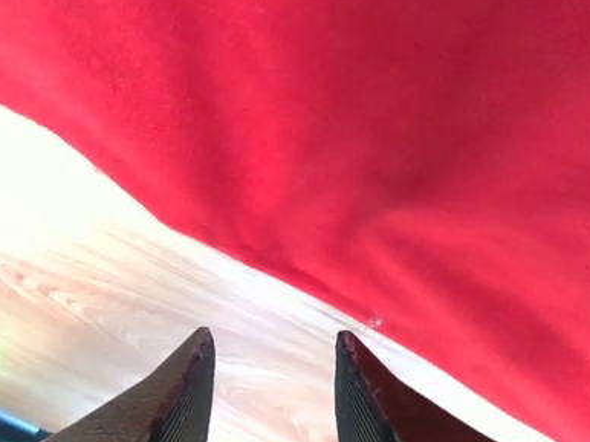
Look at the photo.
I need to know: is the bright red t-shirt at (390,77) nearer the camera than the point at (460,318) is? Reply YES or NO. YES
